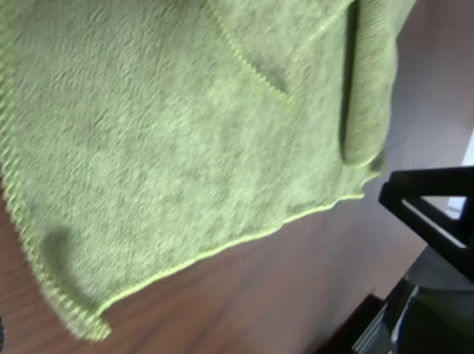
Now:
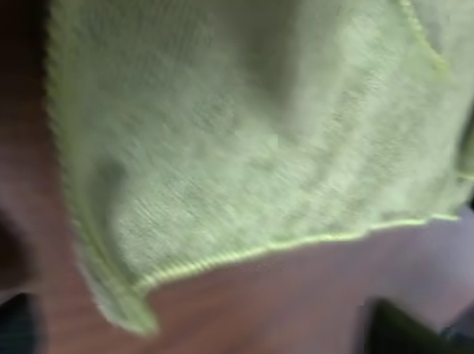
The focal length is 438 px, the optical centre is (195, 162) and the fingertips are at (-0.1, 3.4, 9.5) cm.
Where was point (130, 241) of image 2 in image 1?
[86, 279]
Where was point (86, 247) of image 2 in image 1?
[53, 290]
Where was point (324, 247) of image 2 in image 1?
[247, 246]
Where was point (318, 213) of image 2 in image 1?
[233, 222]
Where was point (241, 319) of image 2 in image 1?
[193, 318]
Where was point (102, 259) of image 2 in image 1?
[66, 295]
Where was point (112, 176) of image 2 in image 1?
[60, 236]
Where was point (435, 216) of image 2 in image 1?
[342, 198]
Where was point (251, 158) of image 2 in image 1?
[164, 197]
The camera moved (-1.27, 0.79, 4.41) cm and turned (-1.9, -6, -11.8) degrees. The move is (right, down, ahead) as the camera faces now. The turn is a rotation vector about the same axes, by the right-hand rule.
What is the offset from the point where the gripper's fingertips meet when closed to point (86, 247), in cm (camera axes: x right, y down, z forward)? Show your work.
Match in image 1: (53, 290)
Lens distortion: small
With the camera's turn undone = (53, 290) rotated by (1.9, 6, 11.8) degrees = (82, 245)
Shift in x = 82 − 86 = -4 px, too small to triangulate
Depth by eye ≈ 9.2 cm
Right of the camera = (x − centre x) × depth ÷ focal length = (86 − 195) × 9.2 ÷ 438 = -2.3 cm
Down from the camera = (y − centre y) × depth ÷ focal length = (247 − 162) × 9.2 ÷ 438 = 1.8 cm
From the fingertips = (right, down, depth) − fingertips = (-2.3, 1.8, 9.2) − (-0.1, 3.4, 9.5) = (-2.2, -1.6, -0.3) cm
Between the fingers? maybe
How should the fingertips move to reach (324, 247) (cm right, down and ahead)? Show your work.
Match in image 1: (247, 246)
Lens distortion: small
With the camera's turn undone = (247, 246) rotated by (1.9, 6, 11.8) degrees = (276, 246)
Shift in x = 276 − 324 = -48 px
Pixels from centre = 276 − 195 = 81 px
Depth = (focal length × move right − pixels from centre × move ahead) ÷ shift = (438 × (-1.27) − 81 × 4.41) ÷ (-48) = (-556.26 − 357.21) ÷ (-48) = -913.47 ÷ (-48) = 19.0 cm
Right of the camera = (x − centre x) × depth ÷ focal length = (324 − 195) × 19.0 ÷ 438 = 5.6 cm
Down from the camera = (y − centre y) × depth ÷ focal length = (247 − 162) × 19.0 ÷ 438 = 3.7 cm
From the fingertips = (right, down, depth) − fingertips = (5.6, 3.7, 19.0) − (-0.1, 3.4, 9.5) = (5.7, 0.3, 9.5) cm
Between the fingers? no
